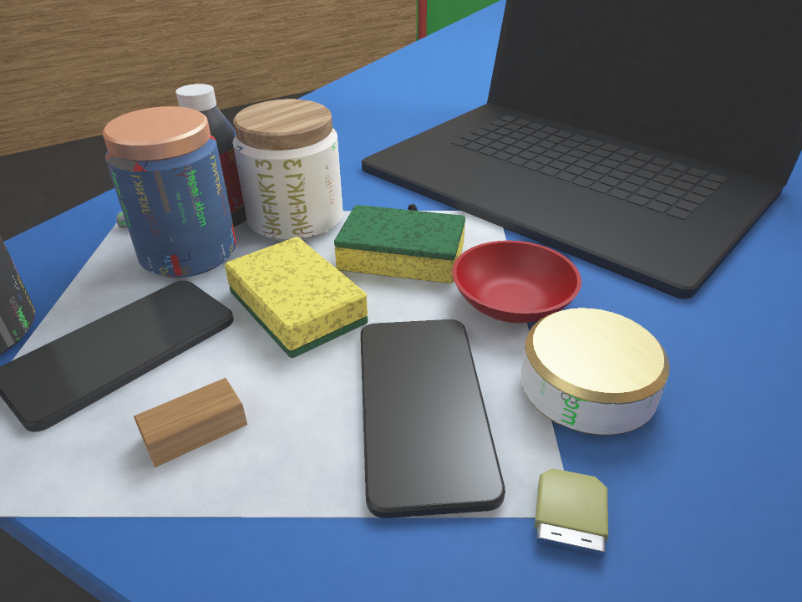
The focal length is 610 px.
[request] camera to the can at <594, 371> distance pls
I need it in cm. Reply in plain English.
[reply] That's 35.1 cm.
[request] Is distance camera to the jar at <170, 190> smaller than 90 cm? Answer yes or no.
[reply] Yes
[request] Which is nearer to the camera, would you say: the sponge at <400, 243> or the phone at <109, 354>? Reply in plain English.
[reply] the phone
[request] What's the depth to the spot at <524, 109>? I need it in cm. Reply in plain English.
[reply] 75.0 cm, roughly.
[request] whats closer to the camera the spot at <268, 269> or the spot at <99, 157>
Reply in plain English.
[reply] The closer one is the spot at <268, 269>.
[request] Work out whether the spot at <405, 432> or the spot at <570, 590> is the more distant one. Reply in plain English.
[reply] The spot at <405, 432> is the farther one.
